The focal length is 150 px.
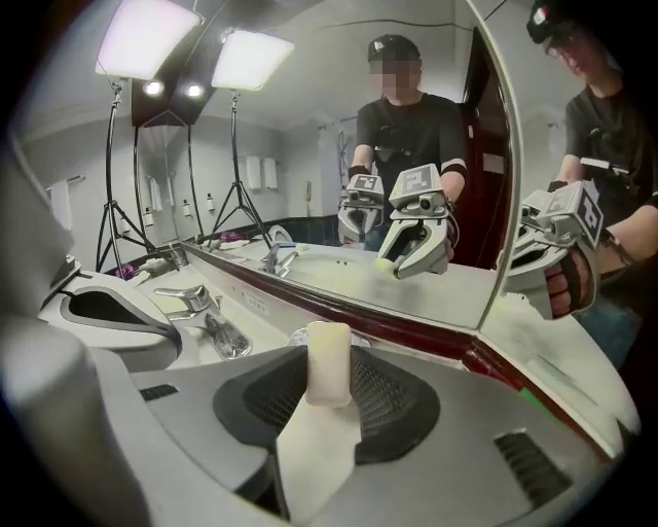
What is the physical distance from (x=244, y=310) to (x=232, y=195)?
1.477 m

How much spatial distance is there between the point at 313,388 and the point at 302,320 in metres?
0.140

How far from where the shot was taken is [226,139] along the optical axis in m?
1.117

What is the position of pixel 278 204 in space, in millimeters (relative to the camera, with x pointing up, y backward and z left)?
(795, -1851, 686)

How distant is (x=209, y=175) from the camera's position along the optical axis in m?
1.108

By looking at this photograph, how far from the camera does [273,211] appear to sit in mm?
1829

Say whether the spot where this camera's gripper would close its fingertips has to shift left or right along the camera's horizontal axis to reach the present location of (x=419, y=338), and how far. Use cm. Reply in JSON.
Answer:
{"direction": "right", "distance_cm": 9.7}

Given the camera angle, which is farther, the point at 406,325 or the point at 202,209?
the point at 202,209

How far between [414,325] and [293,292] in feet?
0.549

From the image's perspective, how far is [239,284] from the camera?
34.1cm

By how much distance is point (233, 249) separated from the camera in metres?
1.009

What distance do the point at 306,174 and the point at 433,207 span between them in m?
1.882

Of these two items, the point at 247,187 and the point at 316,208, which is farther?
the point at 316,208

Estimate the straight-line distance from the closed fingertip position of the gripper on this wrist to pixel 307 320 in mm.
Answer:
127

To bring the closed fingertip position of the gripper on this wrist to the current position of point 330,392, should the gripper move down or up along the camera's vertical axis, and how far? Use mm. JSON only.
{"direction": "down", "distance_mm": 42}

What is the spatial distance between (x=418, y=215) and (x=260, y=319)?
392mm

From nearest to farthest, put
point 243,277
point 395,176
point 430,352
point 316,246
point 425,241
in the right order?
point 430,352
point 425,241
point 243,277
point 395,176
point 316,246

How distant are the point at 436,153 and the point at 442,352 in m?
0.702

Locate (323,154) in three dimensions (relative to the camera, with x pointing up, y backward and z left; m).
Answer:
(1.338, -1.624, 0.098)

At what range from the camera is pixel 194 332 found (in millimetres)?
290

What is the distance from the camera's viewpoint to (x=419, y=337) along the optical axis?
137mm

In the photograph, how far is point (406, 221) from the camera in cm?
24.3

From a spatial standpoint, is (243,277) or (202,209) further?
(202,209)

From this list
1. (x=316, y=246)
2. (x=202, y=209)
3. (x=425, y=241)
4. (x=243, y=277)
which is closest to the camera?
(x=425, y=241)

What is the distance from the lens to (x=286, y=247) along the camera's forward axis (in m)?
0.923

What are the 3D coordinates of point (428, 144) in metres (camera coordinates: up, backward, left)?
(0.486, -0.463, -0.386)

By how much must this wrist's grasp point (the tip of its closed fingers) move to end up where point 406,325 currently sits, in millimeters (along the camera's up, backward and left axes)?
(-8, -38, -84)
